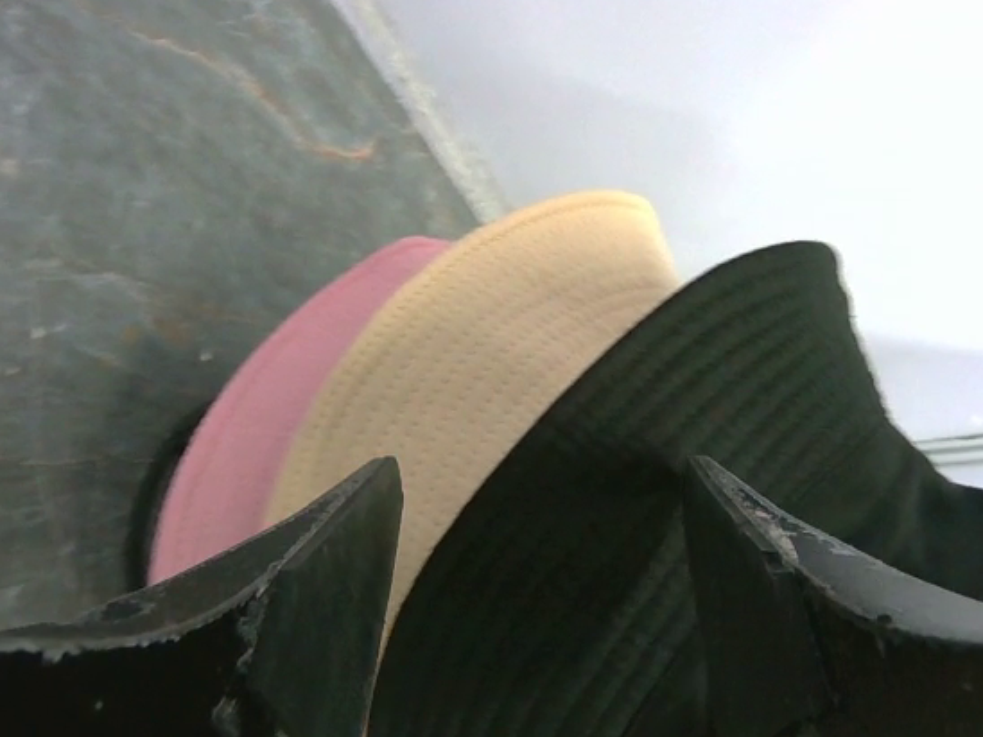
If the black hat at (682, 486) is struck on the side facing toward the beige hat at (485, 343), which way does it get knocked from the camera's view, left or right?
Answer:
right
To bring the camera into contact with one of the black hat at (682, 486) or the pink hat at (260, 433), which needs more travel?
Answer:
the pink hat
To place a caption next to the pink hat at (260, 433) outside the gap between the pink hat at (260, 433) and the gripper, should it sit to the left or right of the pink hat at (260, 433)?
Answer:
left
If the true camera distance of the black hat at (682, 486) were mistakenly recorded as the distance of the pink hat at (260, 433), would the recorded value for the pink hat at (260, 433) be too low or too high?
Answer:
too low
Which way do you tap the pink hat at (260, 433), left or right in this view, to close the gap between it and the black hat at (682, 486)?
Answer:
right
